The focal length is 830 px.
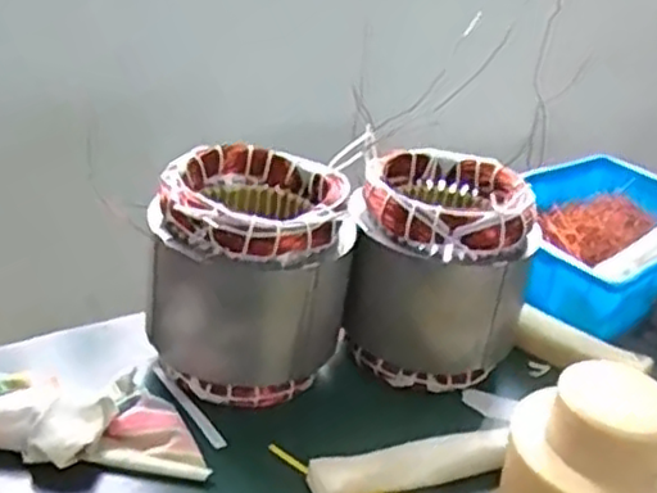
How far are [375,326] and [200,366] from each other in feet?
0.47

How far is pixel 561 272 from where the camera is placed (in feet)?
2.42

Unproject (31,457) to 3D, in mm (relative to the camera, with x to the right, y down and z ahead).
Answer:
(-198, 141, 556)

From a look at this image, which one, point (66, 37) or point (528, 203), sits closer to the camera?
point (528, 203)

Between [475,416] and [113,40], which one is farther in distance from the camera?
[113,40]

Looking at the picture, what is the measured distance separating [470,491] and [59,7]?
958mm

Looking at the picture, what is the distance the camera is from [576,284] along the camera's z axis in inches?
29.00

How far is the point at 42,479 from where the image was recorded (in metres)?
0.57

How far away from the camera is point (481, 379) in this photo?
0.70 m

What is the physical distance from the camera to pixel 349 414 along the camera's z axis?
696mm

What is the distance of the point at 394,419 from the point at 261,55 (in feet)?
3.24

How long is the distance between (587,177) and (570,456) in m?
0.54

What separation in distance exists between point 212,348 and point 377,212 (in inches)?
6.58

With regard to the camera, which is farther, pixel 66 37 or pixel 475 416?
pixel 66 37

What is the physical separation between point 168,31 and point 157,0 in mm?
93

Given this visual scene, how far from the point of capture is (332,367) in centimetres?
70.1

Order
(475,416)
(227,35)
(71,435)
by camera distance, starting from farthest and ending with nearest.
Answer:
(227,35)
(475,416)
(71,435)

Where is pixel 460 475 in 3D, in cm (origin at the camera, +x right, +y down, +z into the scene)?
(9.4, 16.4, 59.5)

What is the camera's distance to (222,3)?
140.5 centimetres

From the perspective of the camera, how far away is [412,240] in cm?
63.1

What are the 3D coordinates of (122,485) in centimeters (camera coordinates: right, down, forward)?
(-13.9, 16.2, 56.2)

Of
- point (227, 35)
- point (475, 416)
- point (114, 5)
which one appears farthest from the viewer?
point (227, 35)

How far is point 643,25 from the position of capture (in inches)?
62.71
